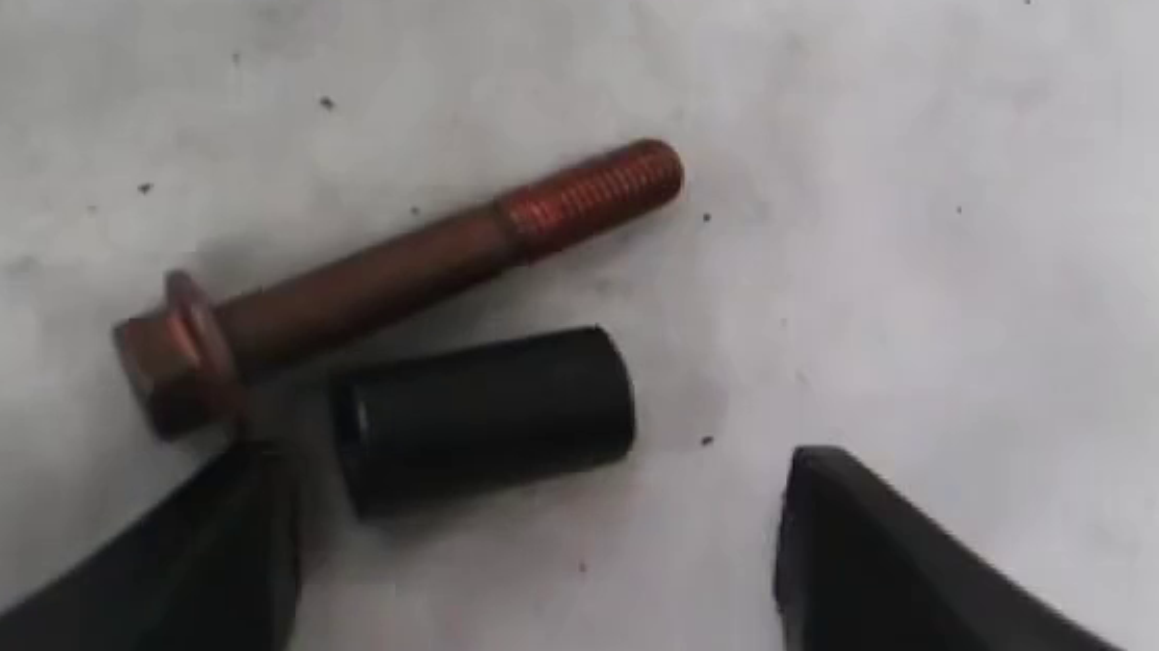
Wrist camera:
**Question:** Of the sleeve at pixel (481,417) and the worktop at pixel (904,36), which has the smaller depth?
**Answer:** the sleeve

